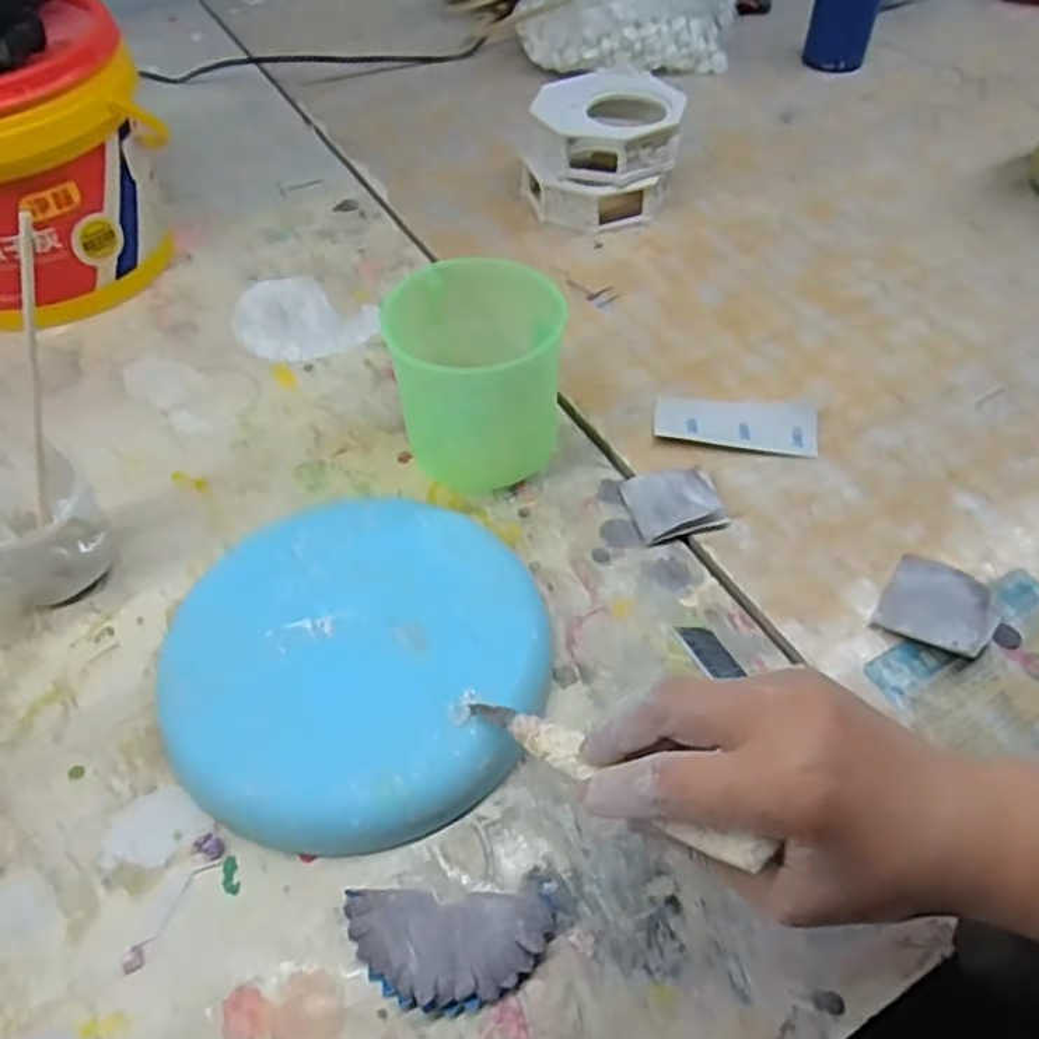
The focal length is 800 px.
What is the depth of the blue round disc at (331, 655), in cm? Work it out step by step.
Endpoints: (156, 670), (552, 670)
Real size: about 19.3 cm
Size in pixels = 552 - 156 = 396 px
Distance from the camera = focal length * real size / size in pixels = 800 * 19.3 / 396 = 39.0 cm
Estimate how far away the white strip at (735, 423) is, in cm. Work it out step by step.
Endpoints: (654, 418), (818, 431)
Real size: about 10.2 cm
Size in pixels = sqrt((818 - 654)^2 + (431 - 418)^2) = 165 px
Distance from the camera = focal length * real size / size in pixels = 800 * 10.2 / 165 = 49.5 cm
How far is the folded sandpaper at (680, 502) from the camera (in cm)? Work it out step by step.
Endpoints: (629, 515), (716, 491)
Real size: about 5.1 cm
Size in pixels = sqrt((716 - 629)^2 + (515 - 491)^2) = 90 px
Distance from the camera = focal length * real size / size in pixels = 800 * 5.1 / 90 = 45.3 cm
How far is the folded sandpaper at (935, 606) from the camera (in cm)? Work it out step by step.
Endpoints: (885, 586), (998, 624)
Real size: about 6.0 cm
Size in pixels = sqrt((998 - 885)^2 + (624 - 586)^2) = 119 px
Distance from the camera = focal length * real size / size in pixels = 800 * 6.0 / 119 = 40.3 cm
